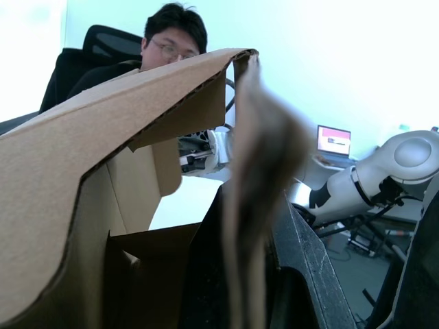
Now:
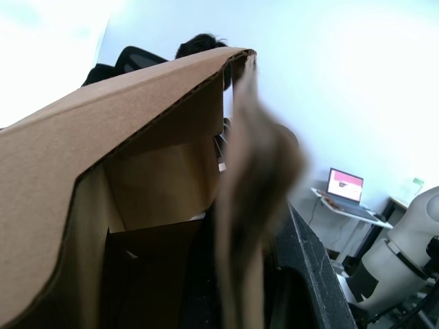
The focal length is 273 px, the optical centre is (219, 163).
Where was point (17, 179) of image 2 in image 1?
moved
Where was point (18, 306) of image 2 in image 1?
on the gripper
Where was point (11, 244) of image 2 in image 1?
on the gripper
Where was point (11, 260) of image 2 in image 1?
on the gripper
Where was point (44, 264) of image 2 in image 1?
on the gripper
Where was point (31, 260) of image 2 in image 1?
on the gripper
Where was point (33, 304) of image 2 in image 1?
on the gripper
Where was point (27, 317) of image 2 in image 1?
on the gripper
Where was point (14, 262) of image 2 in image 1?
on the gripper
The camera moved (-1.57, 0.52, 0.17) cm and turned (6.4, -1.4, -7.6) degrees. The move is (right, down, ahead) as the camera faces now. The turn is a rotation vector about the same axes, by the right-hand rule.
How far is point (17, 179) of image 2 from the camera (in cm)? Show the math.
In image 1: it moved, so can't triangulate
Depth by eye ≈ 5.4 cm
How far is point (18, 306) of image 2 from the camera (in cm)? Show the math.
In image 1: it moves with the camera, so can't triangulate
Depth by eye ≈ 4.6 cm
